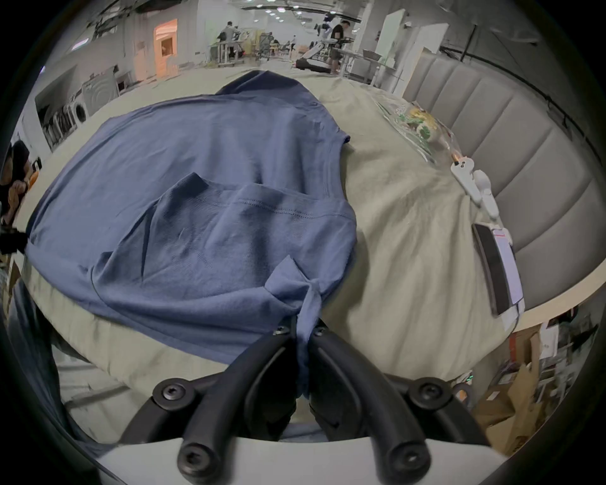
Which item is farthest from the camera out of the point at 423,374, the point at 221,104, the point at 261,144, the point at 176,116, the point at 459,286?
the point at 221,104

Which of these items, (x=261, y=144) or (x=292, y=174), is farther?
(x=261, y=144)

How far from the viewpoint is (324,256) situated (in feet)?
0.454

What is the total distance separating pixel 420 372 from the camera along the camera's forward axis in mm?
112

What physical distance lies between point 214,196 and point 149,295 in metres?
0.107

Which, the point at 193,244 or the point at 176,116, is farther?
the point at 176,116

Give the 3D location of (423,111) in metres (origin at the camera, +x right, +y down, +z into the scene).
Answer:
(0.325, -0.355, 0.324)

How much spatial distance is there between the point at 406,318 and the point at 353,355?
0.101 metres

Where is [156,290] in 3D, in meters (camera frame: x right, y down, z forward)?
(-0.115, 0.038, 0.107)

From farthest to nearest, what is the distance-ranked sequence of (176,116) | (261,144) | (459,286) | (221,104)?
(221,104) → (176,116) → (261,144) → (459,286)

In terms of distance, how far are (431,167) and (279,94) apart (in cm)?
35.7

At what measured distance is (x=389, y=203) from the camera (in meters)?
0.198

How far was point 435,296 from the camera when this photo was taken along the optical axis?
0.488ft

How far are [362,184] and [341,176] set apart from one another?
2.7cm

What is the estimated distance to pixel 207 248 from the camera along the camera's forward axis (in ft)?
0.423

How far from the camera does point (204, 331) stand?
0.340 feet

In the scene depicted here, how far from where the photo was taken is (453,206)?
23.4 cm

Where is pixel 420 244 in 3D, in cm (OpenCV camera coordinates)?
(13.3, 0.2, 17.6)

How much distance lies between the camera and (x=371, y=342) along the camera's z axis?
12.1 centimetres

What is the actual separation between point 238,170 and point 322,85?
555 mm

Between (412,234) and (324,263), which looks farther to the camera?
(412,234)

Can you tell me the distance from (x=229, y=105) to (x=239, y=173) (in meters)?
0.235

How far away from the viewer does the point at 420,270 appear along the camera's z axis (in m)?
0.160
